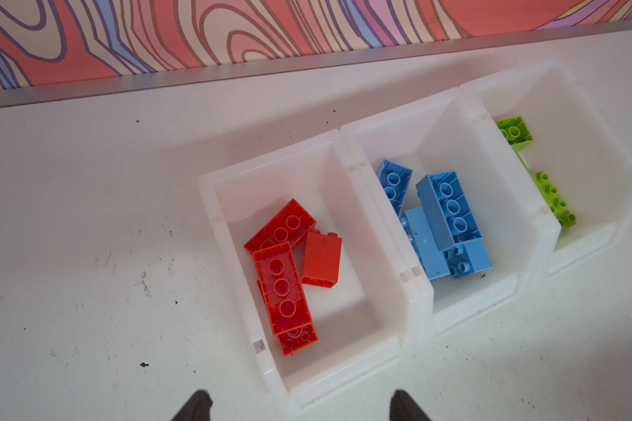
If the red legos @ (x=285, y=280) tows the blue legos @ (x=445, y=220) behind it, which way is the pair heading in the image, right or left?
=> Left
If this image were rotated 180 degrees, which side of the blue legos @ (x=445, y=220) would the gripper be on, right or left?
=> Right
